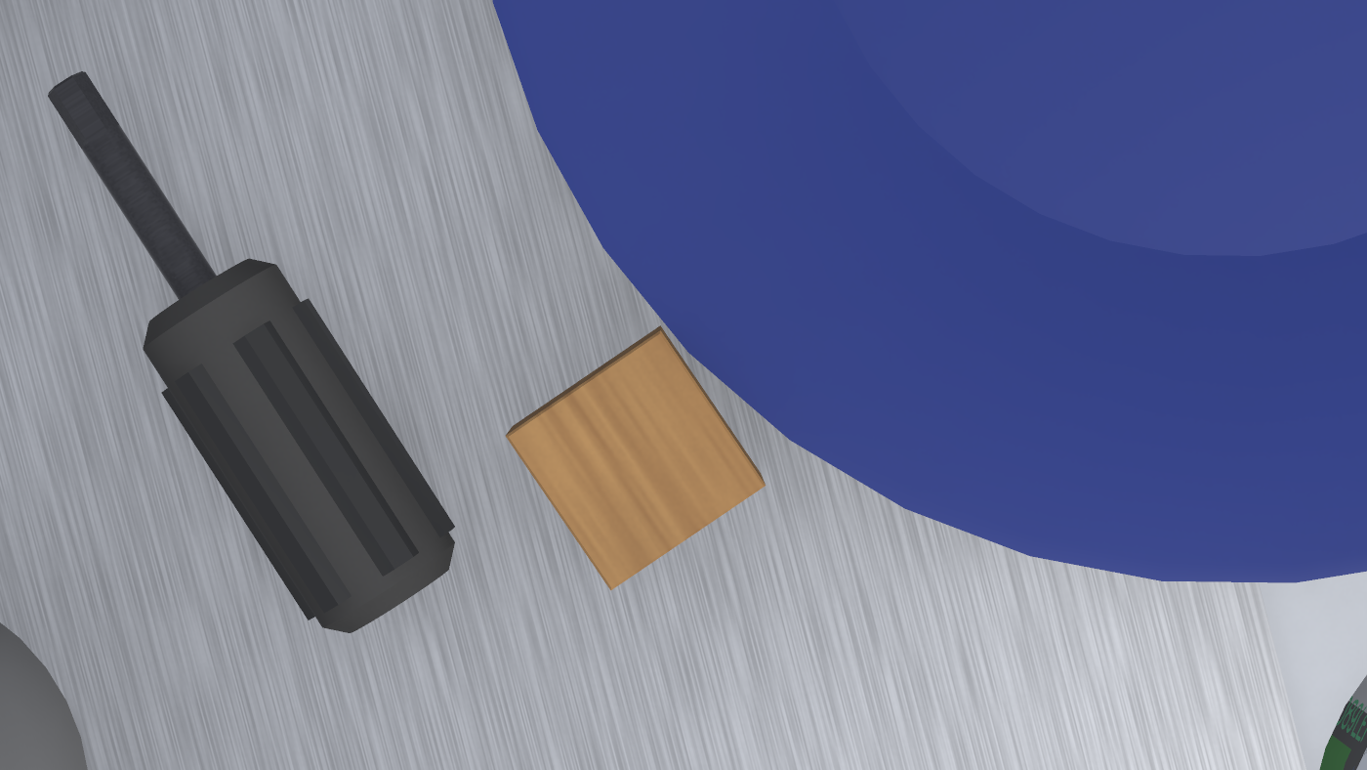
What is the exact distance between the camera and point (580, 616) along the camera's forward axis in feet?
1.901

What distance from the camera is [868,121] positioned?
570 mm

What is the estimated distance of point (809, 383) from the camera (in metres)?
0.562

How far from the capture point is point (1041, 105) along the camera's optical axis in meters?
0.572

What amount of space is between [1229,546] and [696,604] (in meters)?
0.084

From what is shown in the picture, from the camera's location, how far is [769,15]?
568 mm

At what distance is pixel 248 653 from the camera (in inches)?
22.80

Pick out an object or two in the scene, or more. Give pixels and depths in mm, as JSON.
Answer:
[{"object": "screwdriver", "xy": [274, 406], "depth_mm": 552}]

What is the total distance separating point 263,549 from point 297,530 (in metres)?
0.014

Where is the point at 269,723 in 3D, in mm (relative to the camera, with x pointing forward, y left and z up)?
(580, 65, -53)

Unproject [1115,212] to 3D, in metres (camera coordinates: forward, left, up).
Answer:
(0.573, -0.067, 0.027)

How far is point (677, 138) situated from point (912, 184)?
1.48 inches

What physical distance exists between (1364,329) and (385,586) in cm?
15.6

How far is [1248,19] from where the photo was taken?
1.877ft

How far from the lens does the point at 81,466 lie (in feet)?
1.896
